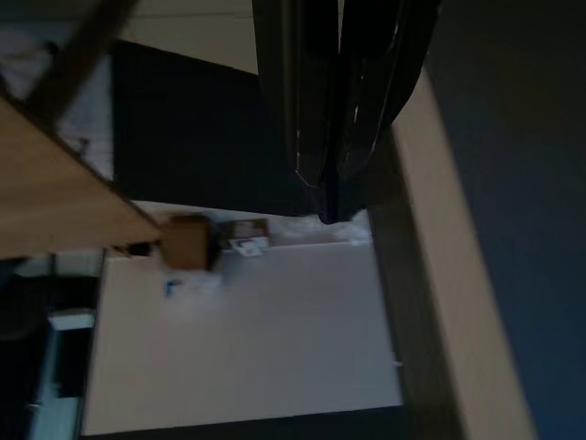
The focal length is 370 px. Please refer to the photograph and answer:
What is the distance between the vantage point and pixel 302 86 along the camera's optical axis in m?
0.067

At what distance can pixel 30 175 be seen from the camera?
0.357 meters

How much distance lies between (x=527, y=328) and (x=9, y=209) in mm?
557

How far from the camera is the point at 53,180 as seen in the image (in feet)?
1.211

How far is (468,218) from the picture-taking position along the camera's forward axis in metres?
0.433

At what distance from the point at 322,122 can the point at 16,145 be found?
342 millimetres

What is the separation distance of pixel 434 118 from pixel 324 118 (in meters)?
0.486

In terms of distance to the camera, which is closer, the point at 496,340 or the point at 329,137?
the point at 329,137

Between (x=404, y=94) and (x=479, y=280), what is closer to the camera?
(x=404, y=94)

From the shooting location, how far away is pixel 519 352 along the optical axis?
0.358 metres

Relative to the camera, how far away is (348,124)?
2.99 inches

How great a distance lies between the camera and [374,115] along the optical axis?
2.92 inches

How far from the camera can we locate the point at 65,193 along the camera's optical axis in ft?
1.292

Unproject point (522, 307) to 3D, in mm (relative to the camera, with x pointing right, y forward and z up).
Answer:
(232, 378, -88)

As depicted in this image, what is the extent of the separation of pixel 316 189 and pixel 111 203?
38.5 centimetres

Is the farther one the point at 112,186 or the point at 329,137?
the point at 112,186

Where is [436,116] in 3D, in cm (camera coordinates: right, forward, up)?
(19.2, 50.5, 13.8)

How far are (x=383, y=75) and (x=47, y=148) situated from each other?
0.344 m

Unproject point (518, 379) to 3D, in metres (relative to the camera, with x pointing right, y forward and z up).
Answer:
(0.211, 0.349, -0.149)

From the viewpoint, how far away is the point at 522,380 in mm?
348
